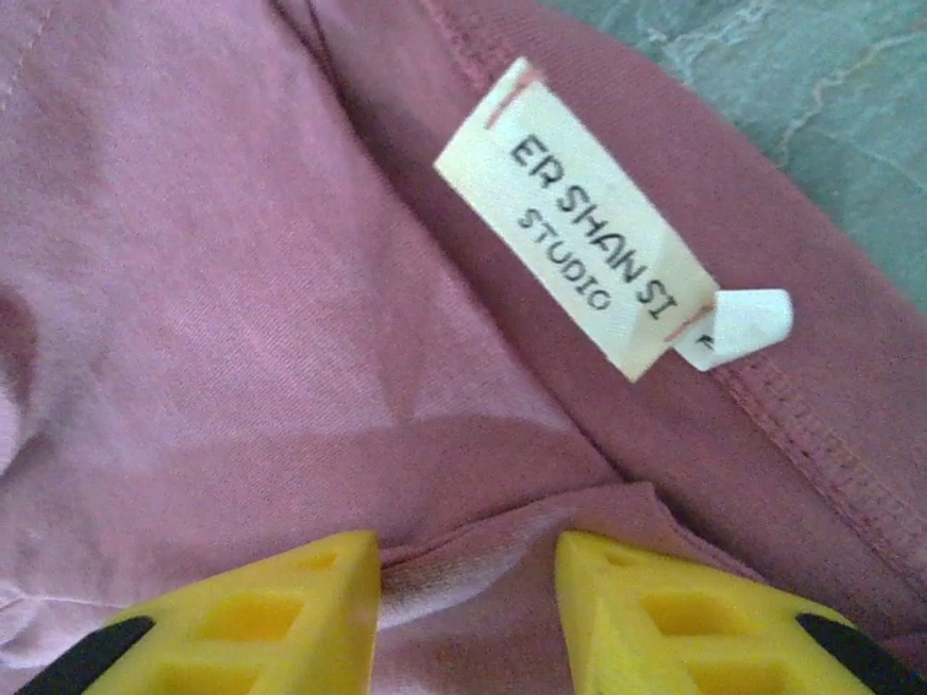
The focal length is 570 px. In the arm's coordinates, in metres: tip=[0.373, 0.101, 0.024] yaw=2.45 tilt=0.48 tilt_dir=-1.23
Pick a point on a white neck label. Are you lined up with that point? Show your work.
White neck label: at (596, 284)
Going straight down, the gripper lands at: (471, 555)
Offset right in the picture ≈ 0.019 m
Offset up in the picture ≈ 0.046 m
Picture right, in the arm's axes = (cos(yaw), sin(yaw)) = (cos(2.45), sin(2.45)) = (-0.770, 0.638)
Picture up, in the arm's axes = (-sin(yaw), cos(yaw)) = (-0.638, -0.770)
Move = offset right × picture right + offset up × picture up = 0.019 × (-0.770, 0.638) + 0.046 × (-0.638, -0.770) = (-0.044, -0.023) m
Goal = tip + move = (0.373, 0.101) + (-0.044, -0.023) = (0.329, 0.078) m
Length of the move = √((-0.044)² + (-0.023)²) = 0.050 m
Lined up (within 0.02 m)? 0.050 ≥ 0.02, so no
